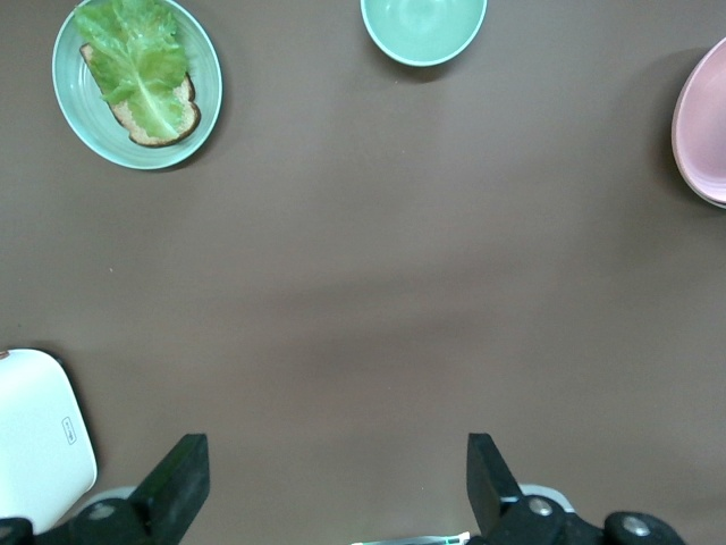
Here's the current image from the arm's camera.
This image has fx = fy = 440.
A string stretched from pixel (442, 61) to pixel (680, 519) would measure 29 in.
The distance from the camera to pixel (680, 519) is 26 in.
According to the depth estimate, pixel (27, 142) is 22 in from the camera.
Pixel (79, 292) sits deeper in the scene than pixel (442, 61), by 4 in.
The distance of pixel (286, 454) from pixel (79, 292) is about 14 in.
